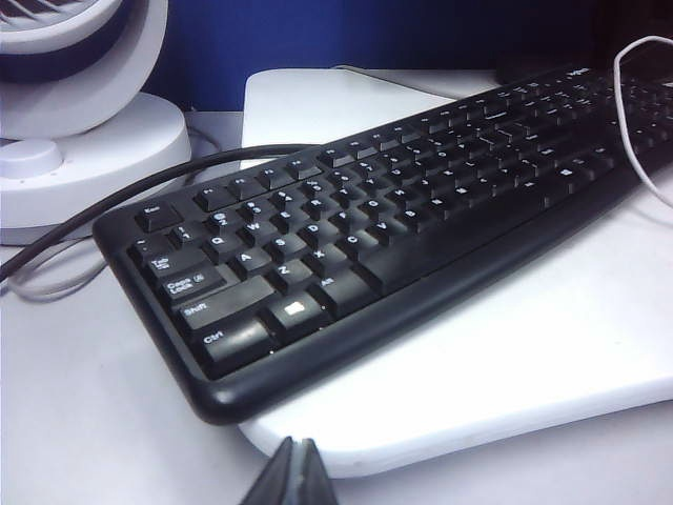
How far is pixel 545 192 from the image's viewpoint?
260 mm

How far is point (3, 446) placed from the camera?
8.78 inches

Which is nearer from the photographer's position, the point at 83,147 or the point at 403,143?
the point at 403,143

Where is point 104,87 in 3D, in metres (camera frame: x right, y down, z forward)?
(-0.183, -0.126, 0.365)

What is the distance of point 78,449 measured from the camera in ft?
0.733

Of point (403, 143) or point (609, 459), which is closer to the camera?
point (609, 459)

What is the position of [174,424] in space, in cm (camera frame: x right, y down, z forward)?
(-8.4, 8.3, 23.4)

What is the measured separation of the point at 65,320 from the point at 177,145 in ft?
0.536

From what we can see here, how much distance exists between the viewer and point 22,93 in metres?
0.353

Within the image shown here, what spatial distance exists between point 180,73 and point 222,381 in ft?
1.515

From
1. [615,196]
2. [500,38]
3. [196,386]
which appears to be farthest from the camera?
[500,38]

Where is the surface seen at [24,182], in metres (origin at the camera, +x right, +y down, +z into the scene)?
(-0.214, -0.047, 0.320)

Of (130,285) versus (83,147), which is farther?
(83,147)

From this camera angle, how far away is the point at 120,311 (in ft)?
0.966

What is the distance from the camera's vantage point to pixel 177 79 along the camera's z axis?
53.8 cm

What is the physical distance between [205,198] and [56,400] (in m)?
0.127

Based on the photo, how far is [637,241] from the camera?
0.872 ft

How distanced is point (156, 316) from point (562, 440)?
0.189m

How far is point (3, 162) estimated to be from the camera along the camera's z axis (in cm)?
32.2

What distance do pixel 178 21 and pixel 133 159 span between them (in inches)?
9.06

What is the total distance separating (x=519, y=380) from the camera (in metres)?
0.191

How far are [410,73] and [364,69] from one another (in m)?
0.050

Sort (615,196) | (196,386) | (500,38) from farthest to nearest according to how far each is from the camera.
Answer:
1. (500,38)
2. (615,196)
3. (196,386)
